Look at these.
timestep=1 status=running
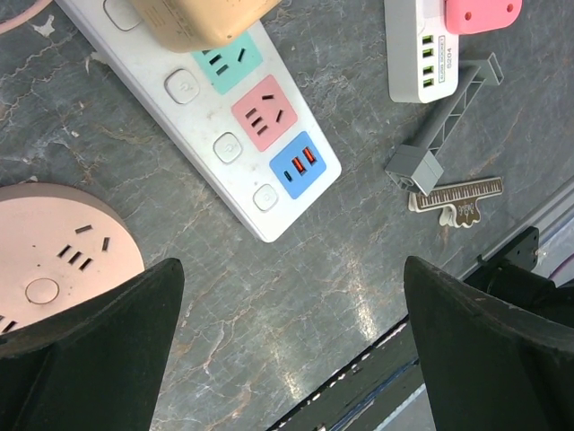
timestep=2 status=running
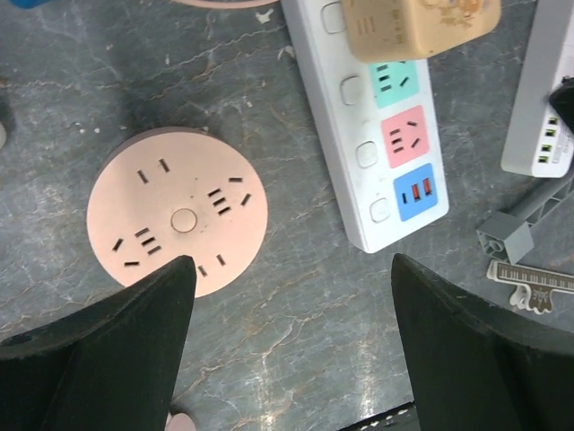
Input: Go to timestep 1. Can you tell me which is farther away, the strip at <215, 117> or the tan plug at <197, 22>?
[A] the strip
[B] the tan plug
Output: [A] the strip
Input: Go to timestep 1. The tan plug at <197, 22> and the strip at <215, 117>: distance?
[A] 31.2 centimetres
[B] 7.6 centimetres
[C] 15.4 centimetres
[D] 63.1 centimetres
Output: [B] 7.6 centimetres
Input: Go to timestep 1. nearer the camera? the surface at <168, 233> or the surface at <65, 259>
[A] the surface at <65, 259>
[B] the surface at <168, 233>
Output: [A] the surface at <65, 259>
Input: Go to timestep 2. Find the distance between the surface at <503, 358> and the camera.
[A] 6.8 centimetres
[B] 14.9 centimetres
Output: [A] 6.8 centimetres
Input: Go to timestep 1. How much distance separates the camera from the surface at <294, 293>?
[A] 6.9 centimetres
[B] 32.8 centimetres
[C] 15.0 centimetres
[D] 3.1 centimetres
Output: [B] 32.8 centimetres
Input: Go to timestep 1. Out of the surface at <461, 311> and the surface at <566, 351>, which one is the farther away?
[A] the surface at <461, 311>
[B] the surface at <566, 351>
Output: [A] the surface at <461, 311>
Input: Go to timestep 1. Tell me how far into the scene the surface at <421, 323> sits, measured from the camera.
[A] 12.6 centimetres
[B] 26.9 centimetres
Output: [A] 12.6 centimetres
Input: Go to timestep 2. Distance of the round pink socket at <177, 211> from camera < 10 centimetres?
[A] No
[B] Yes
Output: [A] No
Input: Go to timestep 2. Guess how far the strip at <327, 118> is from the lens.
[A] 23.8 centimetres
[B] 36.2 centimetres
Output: [A] 23.8 centimetres
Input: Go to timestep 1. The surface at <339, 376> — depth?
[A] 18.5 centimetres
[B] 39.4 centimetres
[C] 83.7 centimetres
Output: [B] 39.4 centimetres
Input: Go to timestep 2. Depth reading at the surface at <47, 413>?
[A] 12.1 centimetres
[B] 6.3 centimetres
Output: [B] 6.3 centimetres
